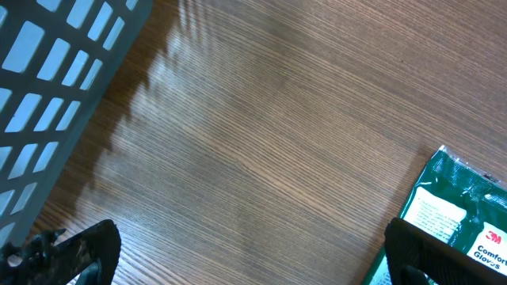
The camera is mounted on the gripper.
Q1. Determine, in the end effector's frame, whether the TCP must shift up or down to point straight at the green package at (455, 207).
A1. down

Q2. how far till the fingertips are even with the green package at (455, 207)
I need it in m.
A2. approx. 0.128 meters

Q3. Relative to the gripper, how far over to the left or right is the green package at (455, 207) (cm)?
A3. 19.9 centimeters to the right

